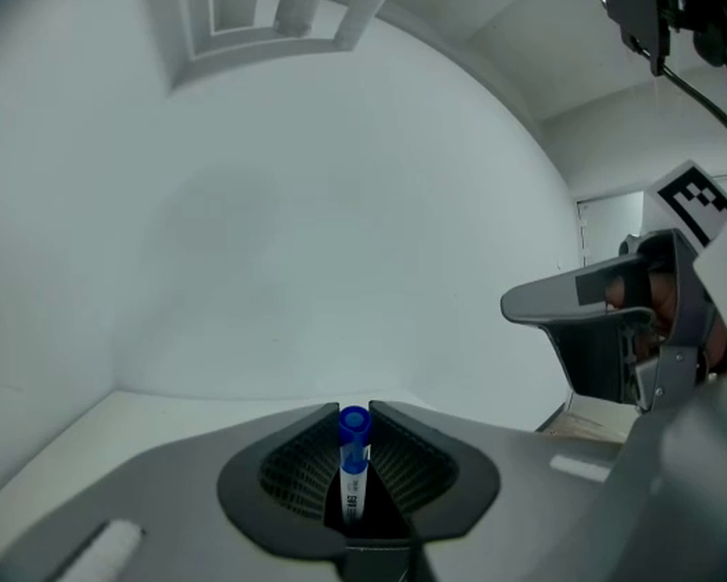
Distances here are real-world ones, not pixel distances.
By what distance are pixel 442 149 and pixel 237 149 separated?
2.369 feet

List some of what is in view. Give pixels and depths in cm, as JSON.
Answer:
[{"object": "pale wall", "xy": [334, 231], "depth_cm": 53.5}, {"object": "pen", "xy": [353, 464], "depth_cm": 10.0}]

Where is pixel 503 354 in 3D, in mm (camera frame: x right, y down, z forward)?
(669, 296, 862)

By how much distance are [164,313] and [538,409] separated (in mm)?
2053

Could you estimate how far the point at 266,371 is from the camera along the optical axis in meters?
0.452

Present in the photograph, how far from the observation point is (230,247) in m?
0.429

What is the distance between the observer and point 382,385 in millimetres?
582

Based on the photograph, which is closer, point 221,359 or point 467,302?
point 221,359

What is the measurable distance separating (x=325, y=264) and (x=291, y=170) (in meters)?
0.266

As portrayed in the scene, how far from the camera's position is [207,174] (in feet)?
1.326

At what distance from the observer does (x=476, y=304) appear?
2.516 ft

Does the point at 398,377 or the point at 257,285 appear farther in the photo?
the point at 398,377

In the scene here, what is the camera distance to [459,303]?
72.3 centimetres

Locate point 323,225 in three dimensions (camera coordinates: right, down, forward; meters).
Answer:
(-0.103, -0.169, 0.523)

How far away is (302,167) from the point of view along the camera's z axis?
50.2 centimetres

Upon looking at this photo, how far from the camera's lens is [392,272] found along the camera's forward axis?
60.4 centimetres

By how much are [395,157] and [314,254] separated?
42.9 centimetres

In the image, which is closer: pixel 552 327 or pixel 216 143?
pixel 552 327
